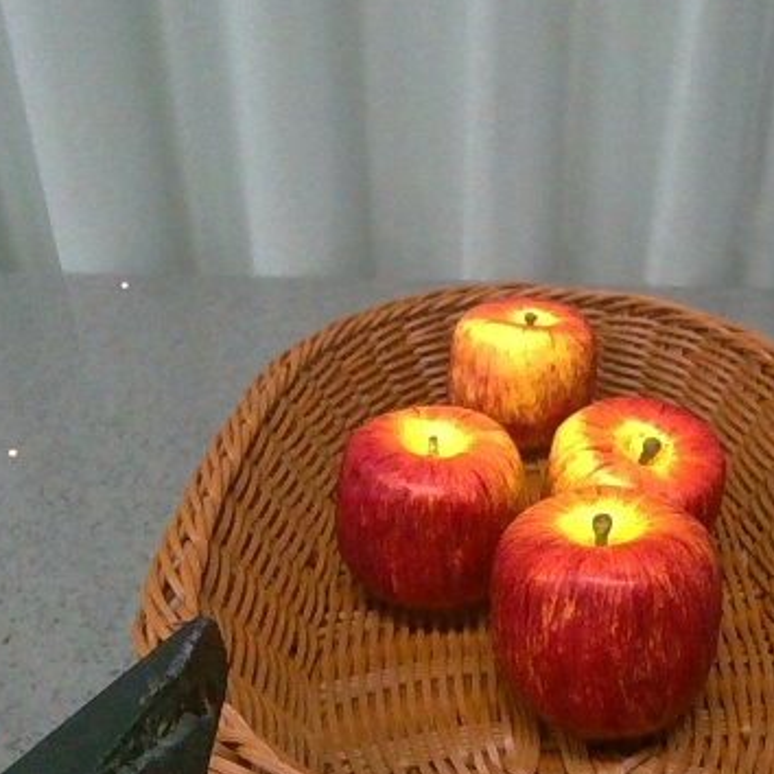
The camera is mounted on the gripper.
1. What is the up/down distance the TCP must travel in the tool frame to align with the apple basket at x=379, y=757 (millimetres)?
Down: 140 mm.
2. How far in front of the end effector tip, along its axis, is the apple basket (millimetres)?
Roughly 101 mm.
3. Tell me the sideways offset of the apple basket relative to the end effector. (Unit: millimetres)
Left: 44 mm.
